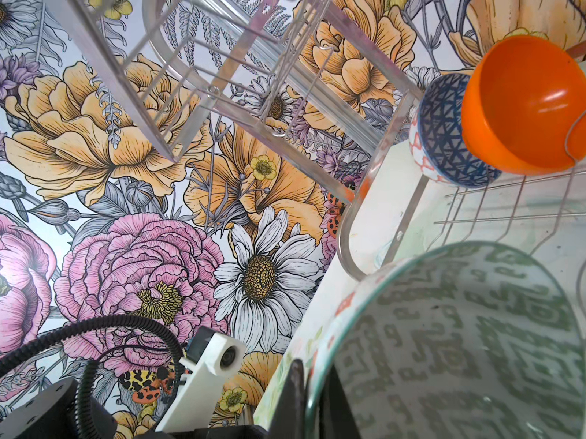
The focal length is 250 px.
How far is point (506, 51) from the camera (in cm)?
20.7
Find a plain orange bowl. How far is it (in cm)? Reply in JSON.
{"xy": [527, 96], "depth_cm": 22.1}
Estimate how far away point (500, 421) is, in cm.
11.4
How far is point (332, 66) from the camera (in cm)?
55.5
